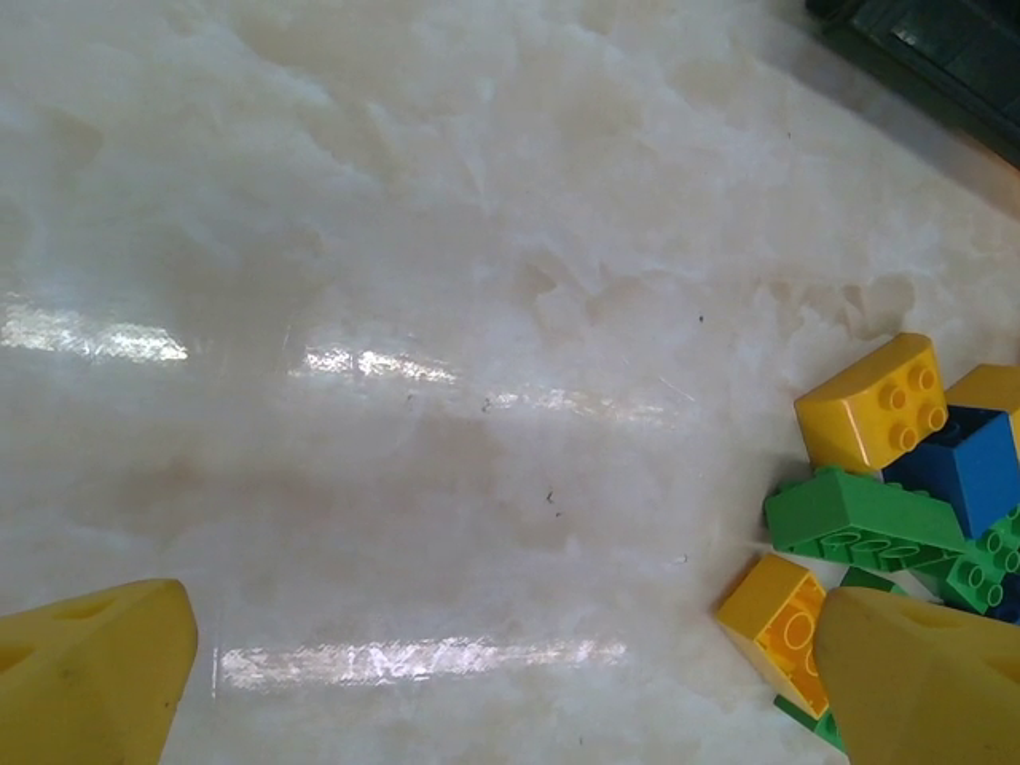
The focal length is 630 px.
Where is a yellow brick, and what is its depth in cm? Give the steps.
Position in the image: (880, 407)
Edges: (809, 453), (938, 371)
Span in pixels = √((938 - 809)² + (453 - 371)²) = 153 px
Physical span ≈ 5.5 cm
Distance from the camera = focal length · physical span / span in pixels = 630 · 5.5 / 153 = 22.6 cm
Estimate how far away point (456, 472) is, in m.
0.18
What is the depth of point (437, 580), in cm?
18.6
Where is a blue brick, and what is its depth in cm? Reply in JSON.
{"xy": [965, 462], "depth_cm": 22.4}
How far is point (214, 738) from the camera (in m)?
0.17
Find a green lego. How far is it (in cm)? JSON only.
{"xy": [837, 517], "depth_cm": 20.3}
